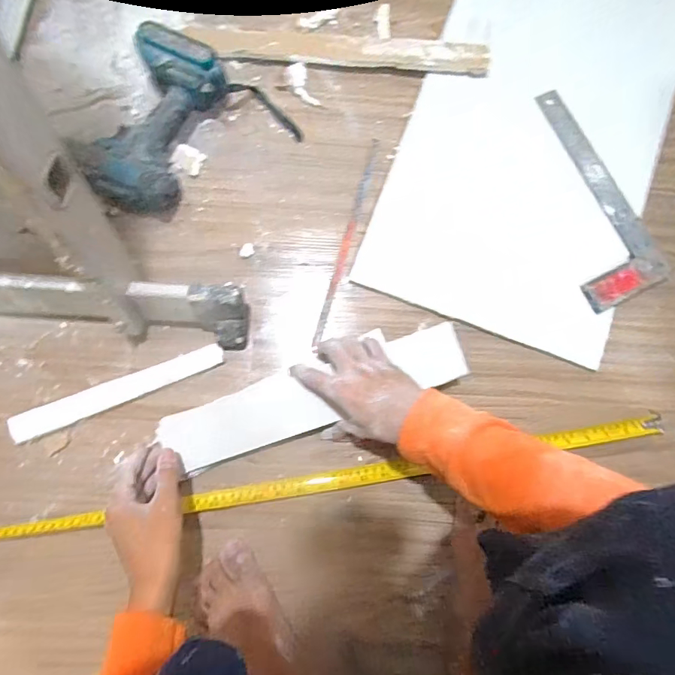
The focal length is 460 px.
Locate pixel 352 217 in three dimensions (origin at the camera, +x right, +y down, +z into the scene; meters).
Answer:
(0.020, -0.160, 0.610)

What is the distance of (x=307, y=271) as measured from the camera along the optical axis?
595mm

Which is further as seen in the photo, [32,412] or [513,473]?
[32,412]

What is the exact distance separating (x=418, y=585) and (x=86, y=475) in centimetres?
41.6

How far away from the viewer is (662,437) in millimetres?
568

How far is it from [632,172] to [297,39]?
49.8 cm

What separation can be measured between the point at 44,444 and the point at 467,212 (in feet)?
1.972

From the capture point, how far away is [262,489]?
0.539m

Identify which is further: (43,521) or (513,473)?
(43,521)

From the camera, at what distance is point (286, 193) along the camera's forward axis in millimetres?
616

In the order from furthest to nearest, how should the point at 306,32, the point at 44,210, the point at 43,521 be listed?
1. the point at 306,32
2. the point at 43,521
3. the point at 44,210

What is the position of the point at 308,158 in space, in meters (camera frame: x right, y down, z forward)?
(-0.040, -0.245, 0.625)

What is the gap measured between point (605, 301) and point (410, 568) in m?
0.414

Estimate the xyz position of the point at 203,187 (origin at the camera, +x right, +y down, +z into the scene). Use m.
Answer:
(-0.180, -0.201, 0.614)

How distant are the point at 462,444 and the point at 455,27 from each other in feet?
1.934

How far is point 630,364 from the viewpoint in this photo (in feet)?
1.994

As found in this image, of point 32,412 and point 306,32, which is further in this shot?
point 306,32

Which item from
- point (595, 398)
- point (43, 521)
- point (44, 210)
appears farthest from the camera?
point (595, 398)

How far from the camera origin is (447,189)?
0.618m

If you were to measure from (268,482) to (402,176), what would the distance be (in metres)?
0.430

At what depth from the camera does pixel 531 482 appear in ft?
1.214

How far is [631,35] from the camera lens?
2.125 ft

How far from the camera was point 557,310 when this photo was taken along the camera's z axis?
600mm
